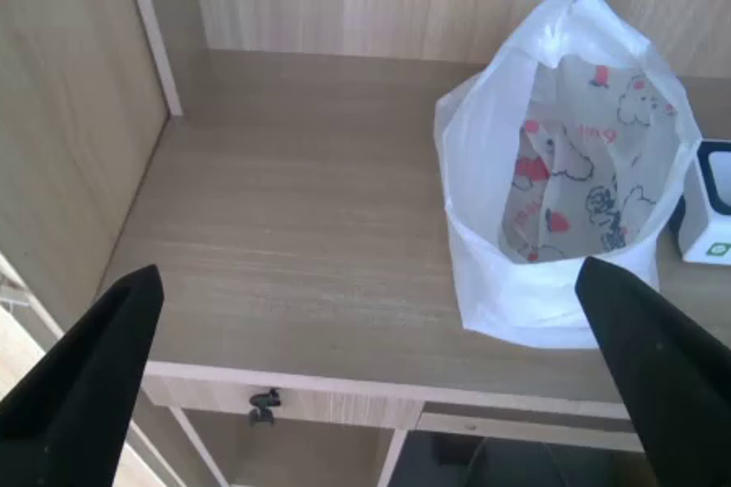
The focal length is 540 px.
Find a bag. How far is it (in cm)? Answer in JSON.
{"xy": [569, 136], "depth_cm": 60.2}
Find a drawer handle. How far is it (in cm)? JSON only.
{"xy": [264, 401], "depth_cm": 50.3}
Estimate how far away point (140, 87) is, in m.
0.57
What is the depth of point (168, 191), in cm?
58.0
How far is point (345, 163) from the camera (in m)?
0.61
